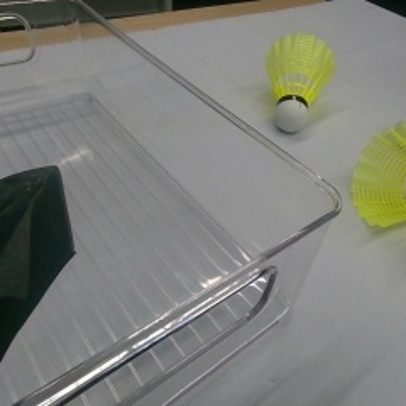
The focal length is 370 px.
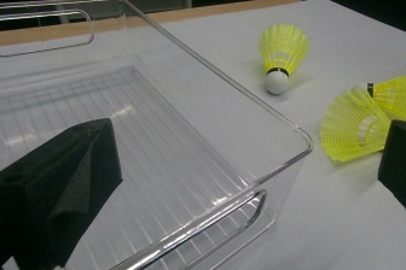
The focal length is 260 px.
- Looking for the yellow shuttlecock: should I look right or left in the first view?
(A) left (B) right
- (B) right
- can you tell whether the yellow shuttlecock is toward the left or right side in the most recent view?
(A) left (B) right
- (B) right
